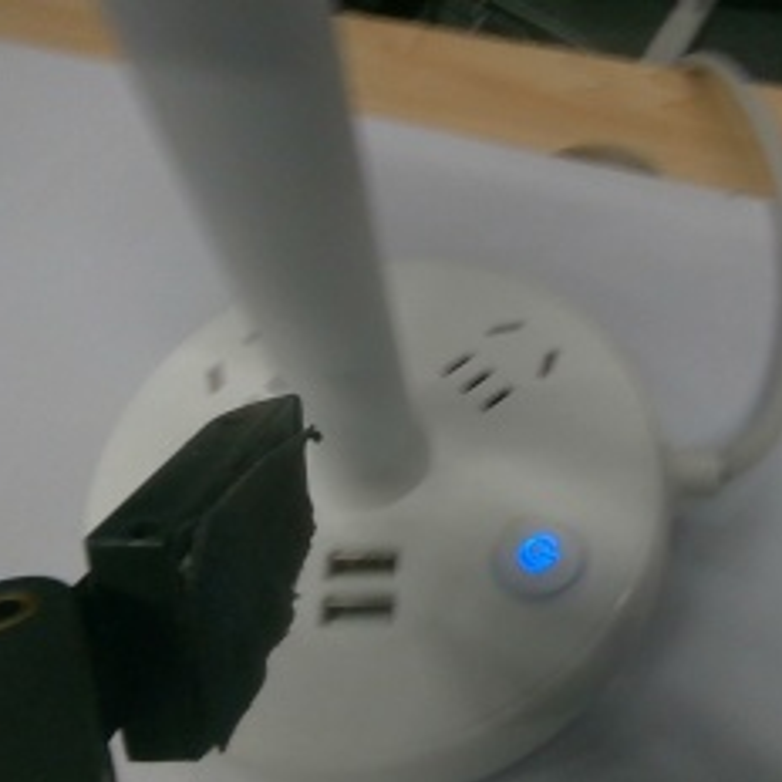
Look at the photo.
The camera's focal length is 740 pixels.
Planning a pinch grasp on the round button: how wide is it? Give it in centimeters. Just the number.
1.6
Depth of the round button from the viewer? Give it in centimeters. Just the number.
13.3
